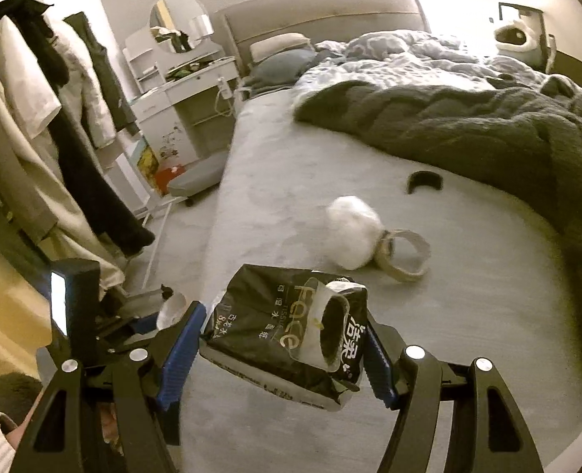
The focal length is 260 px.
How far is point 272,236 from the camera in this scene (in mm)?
318

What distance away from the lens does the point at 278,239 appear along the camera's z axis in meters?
0.310

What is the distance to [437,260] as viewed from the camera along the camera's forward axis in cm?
22.1

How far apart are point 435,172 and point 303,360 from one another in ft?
0.997

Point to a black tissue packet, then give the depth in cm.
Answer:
[269,316], 10.5 cm

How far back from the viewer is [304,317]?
0.100 meters

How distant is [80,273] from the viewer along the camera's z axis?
5.01 inches

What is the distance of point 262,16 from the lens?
3.952 feet

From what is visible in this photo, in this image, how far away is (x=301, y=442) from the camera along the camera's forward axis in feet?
0.460

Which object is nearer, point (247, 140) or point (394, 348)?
point (394, 348)

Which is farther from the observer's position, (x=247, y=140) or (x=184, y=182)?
(x=184, y=182)

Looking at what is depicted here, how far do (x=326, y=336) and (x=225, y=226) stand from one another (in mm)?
307

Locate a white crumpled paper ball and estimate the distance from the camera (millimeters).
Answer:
[354,237], 213 millimeters

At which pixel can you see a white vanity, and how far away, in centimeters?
(185, 91), 134.7 centimeters

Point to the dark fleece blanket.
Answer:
(485, 132)

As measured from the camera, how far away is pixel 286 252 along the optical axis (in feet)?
0.954

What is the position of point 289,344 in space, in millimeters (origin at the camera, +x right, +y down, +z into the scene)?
(0, 42, 94)

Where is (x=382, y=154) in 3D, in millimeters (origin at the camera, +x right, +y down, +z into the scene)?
(151, -134, 386)

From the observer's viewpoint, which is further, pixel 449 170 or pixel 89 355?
pixel 449 170

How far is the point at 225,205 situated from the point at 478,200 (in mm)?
386

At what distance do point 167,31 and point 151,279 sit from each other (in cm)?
171.0
